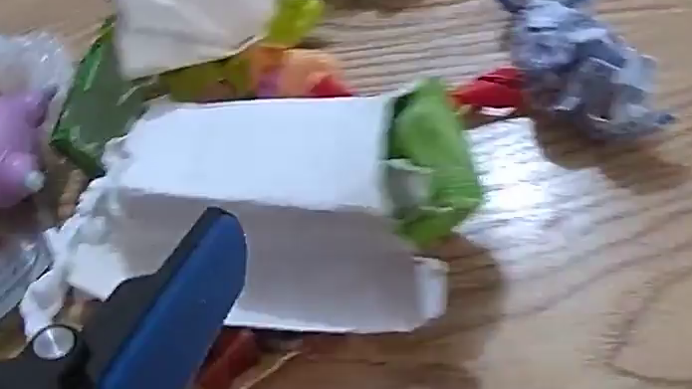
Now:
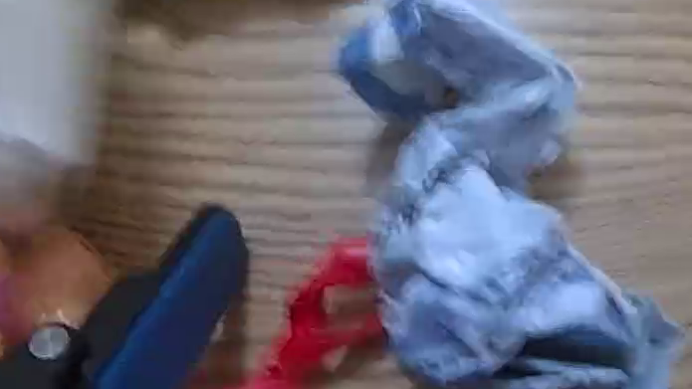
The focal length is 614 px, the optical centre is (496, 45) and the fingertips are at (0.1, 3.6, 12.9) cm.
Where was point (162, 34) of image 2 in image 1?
[377, 12]
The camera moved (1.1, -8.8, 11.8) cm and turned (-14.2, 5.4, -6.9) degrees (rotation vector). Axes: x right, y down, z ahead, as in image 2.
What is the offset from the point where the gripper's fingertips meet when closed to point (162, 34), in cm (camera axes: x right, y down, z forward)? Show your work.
Match in image 1: (377, 12)
Lens distortion: significant, but it mostly cancels in the depth
Without the rotation = (377, 12) rotated by (14.2, -5.4, 6.9) degrees = (323, -168)
Shift in y = -168 - 34 = -202 px
Pixels from centre = -168 - 45 = -213 px
Depth = (focal length * move down - pixels from centre * move ahead) / shift = (614 * (-8.8) - (-213) * 11.8) / (-202) = (-5403.2 - (-2513.4)) / (-202) = -2889.8 / (-202) = 14.3 cm
Right of the camera: about -8.7 cm
Down from the camera: about -0.3 cm
Offset = (right, down, depth) - fingertips = (-8.7, -0.3, 14.3) - (0.1, 3.6, 12.9) = (-8.8, -3.9, 1.4) cm
Between the fingers? no
